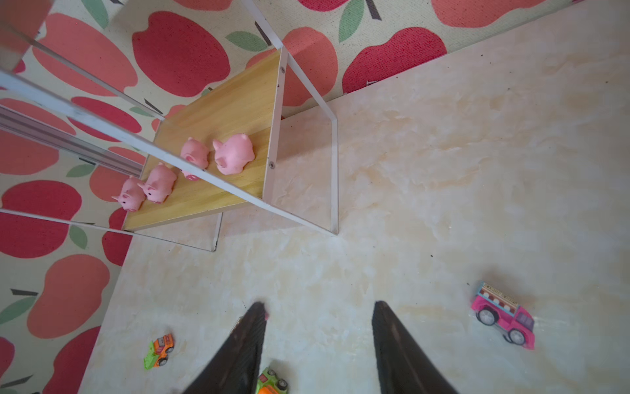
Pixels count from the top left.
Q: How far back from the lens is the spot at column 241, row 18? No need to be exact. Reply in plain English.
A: The camera sees the spot at column 241, row 18 at a depth of 346 mm.
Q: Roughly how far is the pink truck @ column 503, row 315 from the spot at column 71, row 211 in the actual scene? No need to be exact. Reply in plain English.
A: A string stretched from the pink truck @ column 503, row 315 to the spot at column 71, row 211 would measure 955 mm.
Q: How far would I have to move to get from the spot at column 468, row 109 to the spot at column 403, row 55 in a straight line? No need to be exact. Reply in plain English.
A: Measured in 3D, the distance from the spot at column 468, row 109 to the spot at column 403, row 55 is 150 mm.
